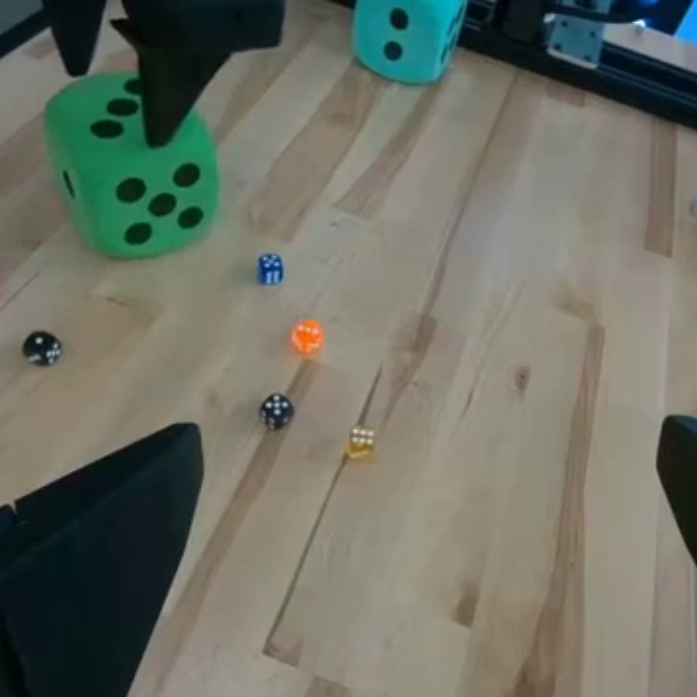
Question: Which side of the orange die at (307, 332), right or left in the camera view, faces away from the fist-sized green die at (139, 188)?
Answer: right

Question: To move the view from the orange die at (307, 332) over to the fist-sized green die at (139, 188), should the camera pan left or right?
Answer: left

